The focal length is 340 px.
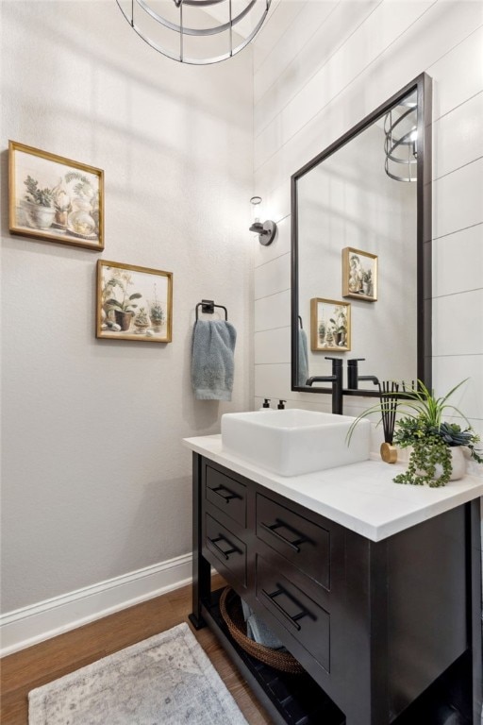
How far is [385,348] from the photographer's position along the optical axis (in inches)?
50.5

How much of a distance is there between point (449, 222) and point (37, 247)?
5.11ft

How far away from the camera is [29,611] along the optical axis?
4.60 ft

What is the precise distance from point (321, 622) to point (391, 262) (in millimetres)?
1144

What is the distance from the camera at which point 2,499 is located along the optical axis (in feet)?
4.46

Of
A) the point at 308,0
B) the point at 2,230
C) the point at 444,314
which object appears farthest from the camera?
the point at 308,0

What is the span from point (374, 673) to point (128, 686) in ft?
3.14

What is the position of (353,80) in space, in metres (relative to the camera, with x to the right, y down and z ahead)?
(0.47, -1.17, 1.42)

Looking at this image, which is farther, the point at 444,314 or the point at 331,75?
the point at 331,75

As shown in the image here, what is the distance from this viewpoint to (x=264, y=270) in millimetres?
1995

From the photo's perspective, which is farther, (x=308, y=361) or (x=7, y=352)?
(x=308, y=361)

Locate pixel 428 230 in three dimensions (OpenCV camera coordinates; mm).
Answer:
(625, -440, 1141)

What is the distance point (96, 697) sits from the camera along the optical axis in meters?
1.16

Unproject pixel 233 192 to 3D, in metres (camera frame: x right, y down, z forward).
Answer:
(-0.05, -1.01, 2.03)

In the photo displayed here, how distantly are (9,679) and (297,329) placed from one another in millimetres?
1791

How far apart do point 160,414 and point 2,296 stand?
852 mm

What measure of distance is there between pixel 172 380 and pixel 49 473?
68 cm

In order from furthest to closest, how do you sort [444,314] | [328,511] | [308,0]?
[308,0], [444,314], [328,511]

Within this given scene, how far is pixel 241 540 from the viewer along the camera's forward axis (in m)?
1.20

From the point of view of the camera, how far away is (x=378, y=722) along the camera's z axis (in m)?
0.73

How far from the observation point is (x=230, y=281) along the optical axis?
200 centimetres

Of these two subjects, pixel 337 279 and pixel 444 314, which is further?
pixel 337 279

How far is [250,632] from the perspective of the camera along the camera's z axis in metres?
1.31
